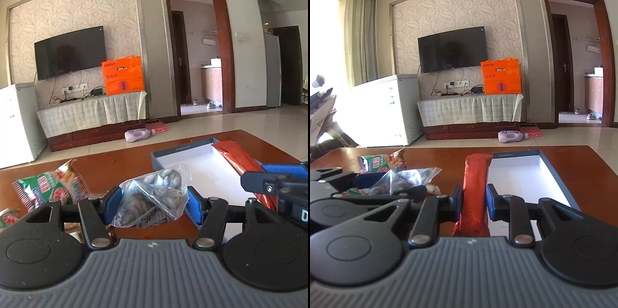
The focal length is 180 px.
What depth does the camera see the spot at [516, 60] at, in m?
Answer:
about 1.51 meters
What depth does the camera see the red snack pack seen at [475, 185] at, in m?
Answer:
about 0.14 meters
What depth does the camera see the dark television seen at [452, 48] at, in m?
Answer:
about 1.96 meters
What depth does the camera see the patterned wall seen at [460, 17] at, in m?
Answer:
about 1.81 meters
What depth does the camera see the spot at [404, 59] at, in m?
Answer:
about 2.23 meters
